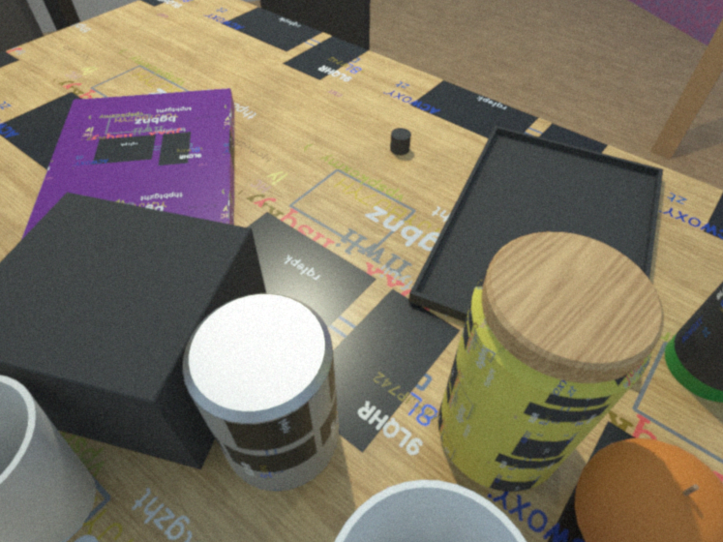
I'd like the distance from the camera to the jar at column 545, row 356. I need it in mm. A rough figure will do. About 198 millimetres.
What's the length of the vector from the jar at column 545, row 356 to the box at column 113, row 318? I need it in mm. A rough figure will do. That's roughly 221 millimetres.
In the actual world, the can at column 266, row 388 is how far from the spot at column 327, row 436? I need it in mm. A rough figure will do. Around 73 millimetres, point to point.
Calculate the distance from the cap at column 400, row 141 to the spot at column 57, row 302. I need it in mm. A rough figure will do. About 346 millimetres, straight-line.
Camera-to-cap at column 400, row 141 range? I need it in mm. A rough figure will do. I'd estimate 513 millimetres.
